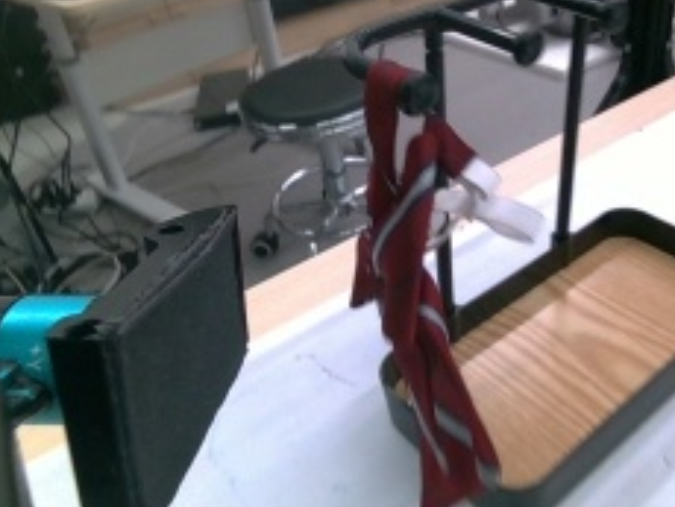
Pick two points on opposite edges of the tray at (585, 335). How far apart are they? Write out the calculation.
Real size: about 10.2 cm
Edges: (508, 279), (642, 423)
Size in the image = sqrt((642 - 508)^2 + (423 - 279)^2) = 197 px
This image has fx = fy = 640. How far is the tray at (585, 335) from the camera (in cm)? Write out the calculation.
Depth = focal length * real size / size in the image = 640 * 10.2 / 197 = 33.1 cm
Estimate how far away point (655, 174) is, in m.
0.479
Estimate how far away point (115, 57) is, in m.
1.670
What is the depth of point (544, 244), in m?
0.414
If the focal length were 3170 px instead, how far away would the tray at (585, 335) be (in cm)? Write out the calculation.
Depth = focal length * real size / size in the image = 3170 * 10.2 / 197 = 164.1 cm
